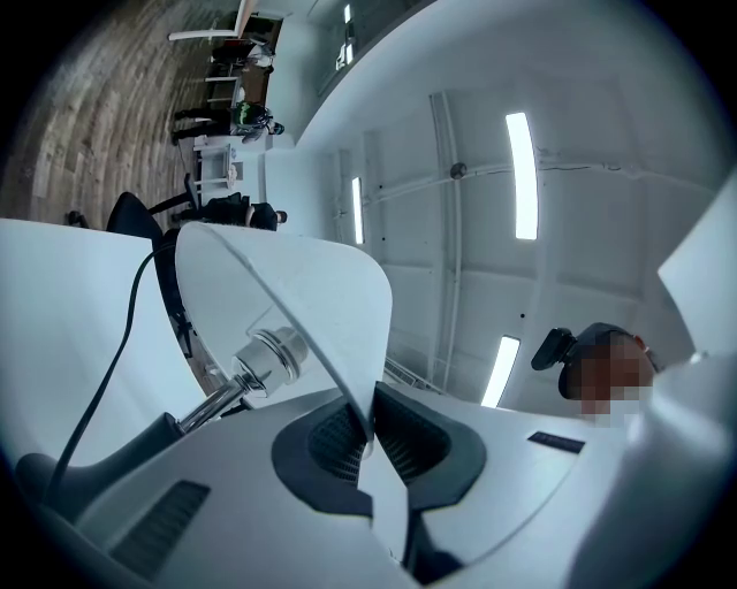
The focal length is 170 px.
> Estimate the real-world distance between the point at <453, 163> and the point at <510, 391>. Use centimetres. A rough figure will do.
348 cm.
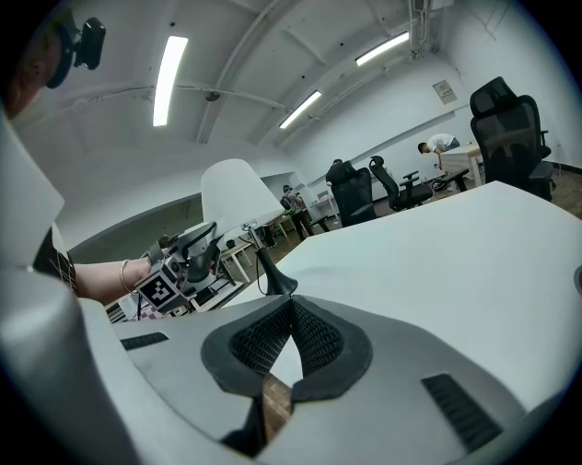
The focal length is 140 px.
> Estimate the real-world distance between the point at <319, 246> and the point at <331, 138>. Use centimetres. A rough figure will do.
399 cm.
